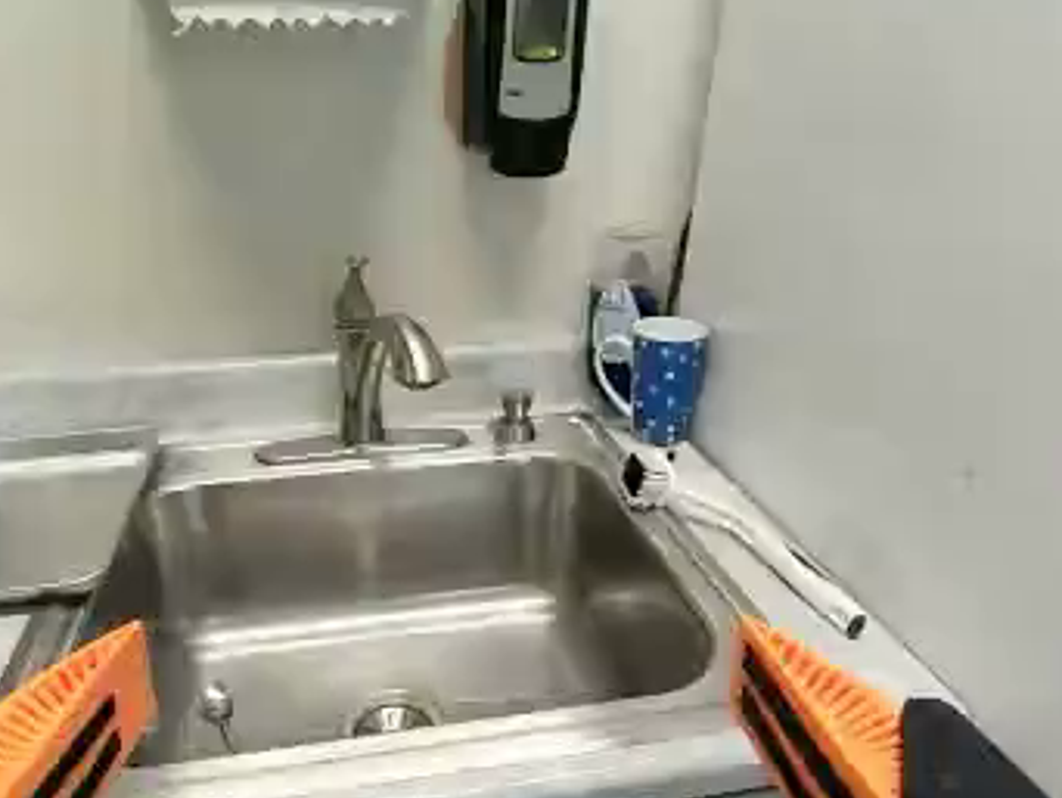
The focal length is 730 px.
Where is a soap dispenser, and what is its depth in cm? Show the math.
Location: (532, 4)
Edge pixels: (464, 1), (588, 10)
Span in the image = sqrt((588 - 464)**2 + (10 - 1)**2) = 124 px
Physical span ~ 11.8 cm
Depth = focal length * physical span / span in the image = 730 * 11.8 / 124 = 69.5 cm
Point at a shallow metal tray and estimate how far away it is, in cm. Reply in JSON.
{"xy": [10, 526], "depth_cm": 72.0}
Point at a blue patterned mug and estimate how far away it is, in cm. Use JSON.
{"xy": [662, 377], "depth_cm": 79.9}
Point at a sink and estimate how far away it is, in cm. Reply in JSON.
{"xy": [408, 600], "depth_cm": 87.0}
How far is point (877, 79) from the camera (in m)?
0.542
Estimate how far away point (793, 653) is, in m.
0.155
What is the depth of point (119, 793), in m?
0.460
